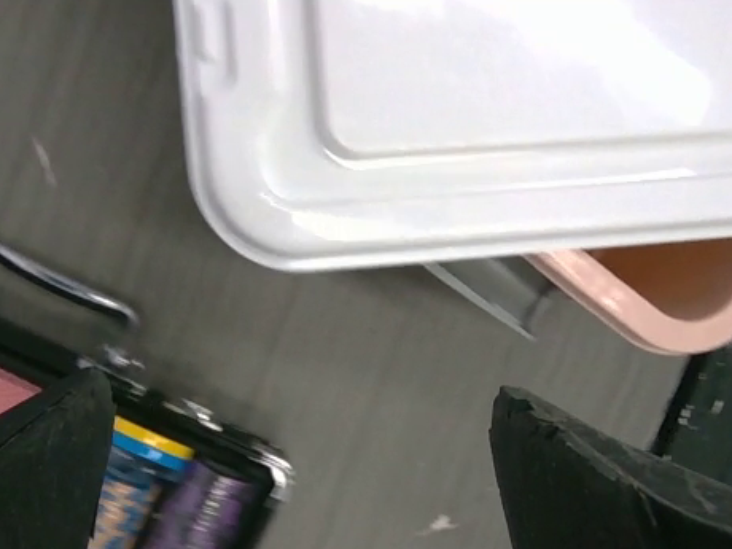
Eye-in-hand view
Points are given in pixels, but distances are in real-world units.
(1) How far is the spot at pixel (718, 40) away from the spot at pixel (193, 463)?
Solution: 274 millimetres.
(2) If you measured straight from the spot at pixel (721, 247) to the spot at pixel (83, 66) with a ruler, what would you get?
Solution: 306 millimetres.
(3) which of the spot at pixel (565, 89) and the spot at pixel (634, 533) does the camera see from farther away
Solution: The spot at pixel (565, 89).
